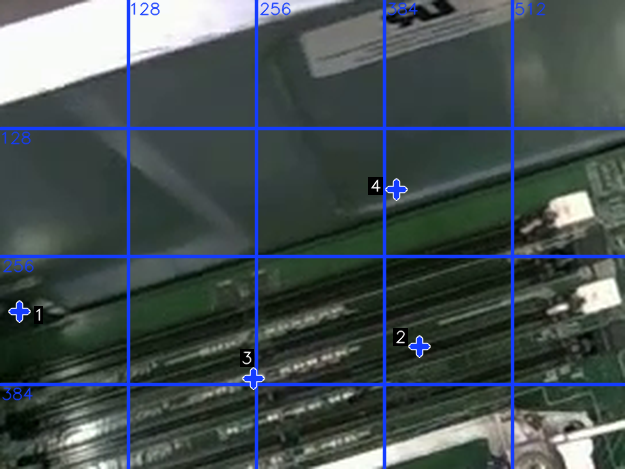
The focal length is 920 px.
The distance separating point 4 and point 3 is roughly 2 inches.
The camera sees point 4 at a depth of 8 inches.
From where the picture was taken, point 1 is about 9 inches away.
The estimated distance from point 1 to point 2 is 4 inches.
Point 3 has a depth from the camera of 9 inches.
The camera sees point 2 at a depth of 9 inches.
